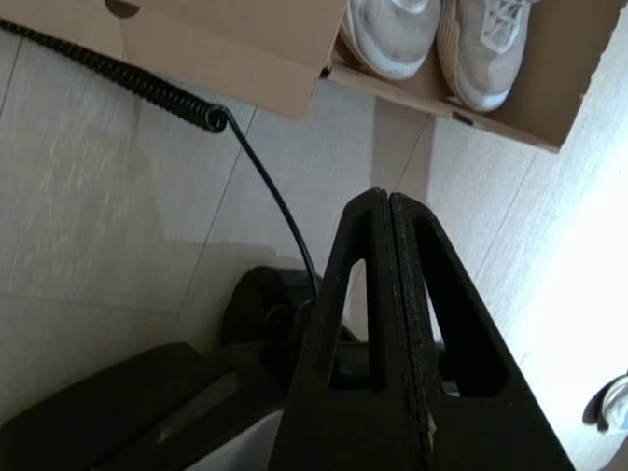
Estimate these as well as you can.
Depth check: which is nearer the camera, the spot at [499, 89] or the spot at [621, 203]?
=> spot at [499, 89]
Depth check: which is nearer the camera, the spot at [188, 43] or the spot at [206, 330]?
=> spot at [188, 43]
Depth check: which is nearer the camera, the spot at [227, 145] or the spot at [34, 439]?
=> spot at [34, 439]
